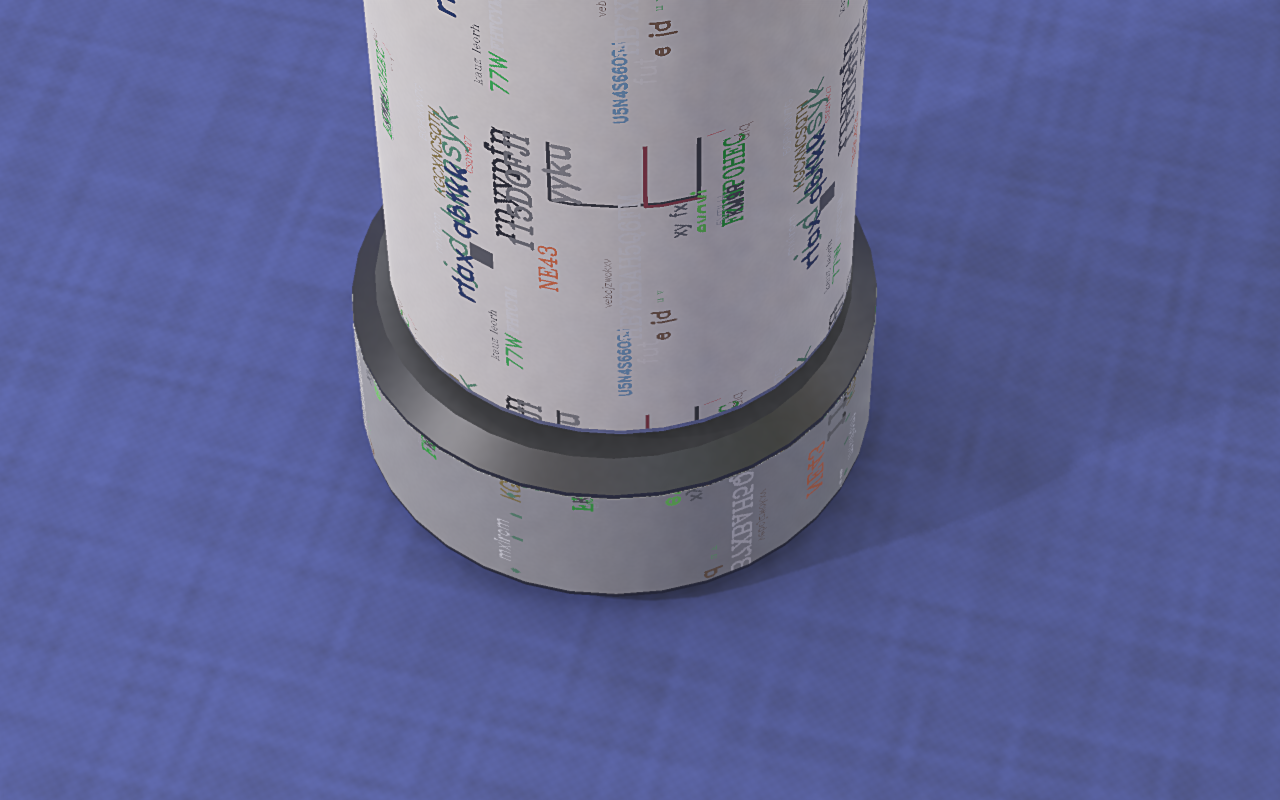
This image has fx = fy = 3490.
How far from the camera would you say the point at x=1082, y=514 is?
57.4 centimeters
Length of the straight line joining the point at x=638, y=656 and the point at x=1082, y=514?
7.8 centimeters
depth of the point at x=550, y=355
52.3 centimeters
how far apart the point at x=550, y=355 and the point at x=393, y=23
6.1 centimeters
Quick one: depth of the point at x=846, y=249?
54.0 centimeters
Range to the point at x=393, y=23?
49.0 centimeters
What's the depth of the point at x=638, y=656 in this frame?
55.7 centimeters
